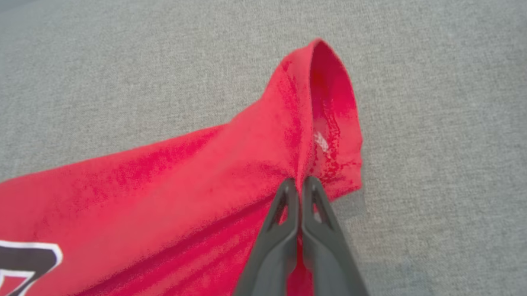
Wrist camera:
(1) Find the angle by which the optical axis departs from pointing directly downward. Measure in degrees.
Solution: 27 degrees
